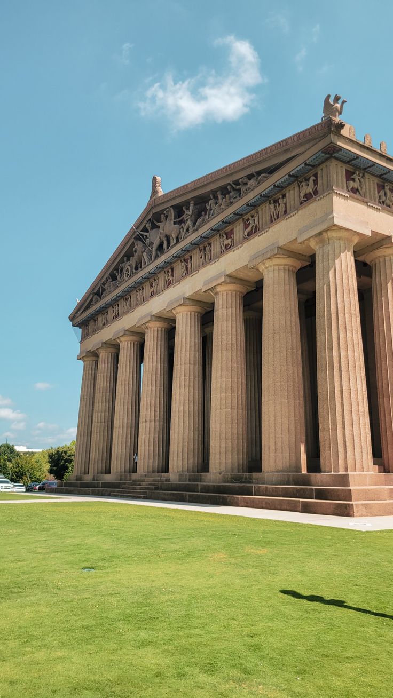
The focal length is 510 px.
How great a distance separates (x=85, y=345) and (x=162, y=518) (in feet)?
116

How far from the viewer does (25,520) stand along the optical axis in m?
15.1

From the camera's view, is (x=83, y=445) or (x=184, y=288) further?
(x=83, y=445)

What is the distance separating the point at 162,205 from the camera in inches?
1443

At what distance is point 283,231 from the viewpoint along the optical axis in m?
24.6

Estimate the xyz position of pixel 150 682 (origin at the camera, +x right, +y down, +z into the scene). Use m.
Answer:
(-0.35, 2.53, 3.89)

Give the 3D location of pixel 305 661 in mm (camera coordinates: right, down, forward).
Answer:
(916, 2624, 4301)

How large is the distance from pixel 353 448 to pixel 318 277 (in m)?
7.34

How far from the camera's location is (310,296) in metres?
32.6

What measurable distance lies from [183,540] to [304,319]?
2350cm

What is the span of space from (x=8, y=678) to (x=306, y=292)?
30.2 metres

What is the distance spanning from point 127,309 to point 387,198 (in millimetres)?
23001

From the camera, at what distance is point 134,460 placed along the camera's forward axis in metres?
41.9

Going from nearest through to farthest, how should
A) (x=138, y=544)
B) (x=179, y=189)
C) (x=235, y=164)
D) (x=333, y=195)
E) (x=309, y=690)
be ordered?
1. (x=309, y=690)
2. (x=138, y=544)
3. (x=333, y=195)
4. (x=235, y=164)
5. (x=179, y=189)

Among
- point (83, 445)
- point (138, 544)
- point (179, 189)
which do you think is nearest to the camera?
point (138, 544)

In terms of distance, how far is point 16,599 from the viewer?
6070 mm

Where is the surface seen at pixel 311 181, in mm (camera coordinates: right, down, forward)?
(5274, -7696, 23484)

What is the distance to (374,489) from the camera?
57.0 ft

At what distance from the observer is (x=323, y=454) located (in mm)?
20281

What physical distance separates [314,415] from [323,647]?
27.2 metres

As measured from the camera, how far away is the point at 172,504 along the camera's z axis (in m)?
23.2

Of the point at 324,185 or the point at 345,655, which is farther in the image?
the point at 324,185

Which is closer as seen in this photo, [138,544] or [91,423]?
[138,544]
